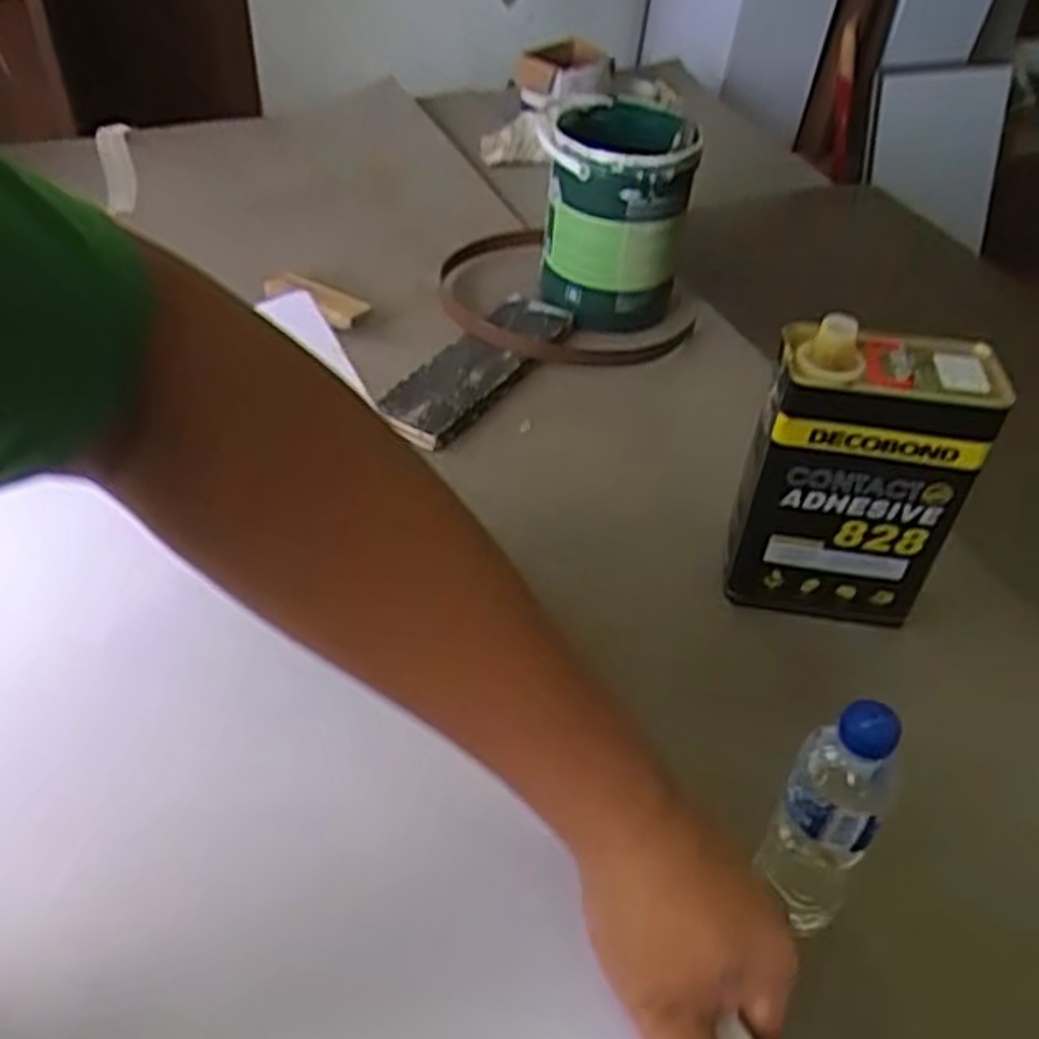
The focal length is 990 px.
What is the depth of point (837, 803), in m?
0.577
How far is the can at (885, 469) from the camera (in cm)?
83.4
